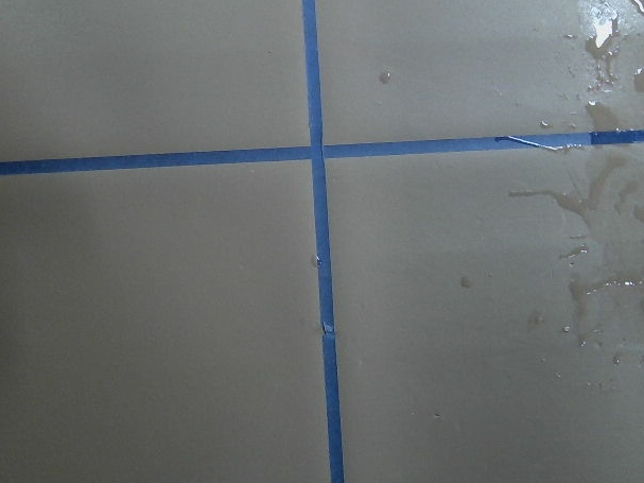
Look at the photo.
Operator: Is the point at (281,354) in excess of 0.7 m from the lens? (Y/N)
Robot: N
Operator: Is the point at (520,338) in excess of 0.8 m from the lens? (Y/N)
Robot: N
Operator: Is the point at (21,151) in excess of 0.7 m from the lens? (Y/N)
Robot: N
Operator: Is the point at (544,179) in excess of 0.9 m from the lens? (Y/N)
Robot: N
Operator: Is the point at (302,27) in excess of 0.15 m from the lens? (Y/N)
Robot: Y
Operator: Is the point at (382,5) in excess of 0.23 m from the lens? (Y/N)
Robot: Y
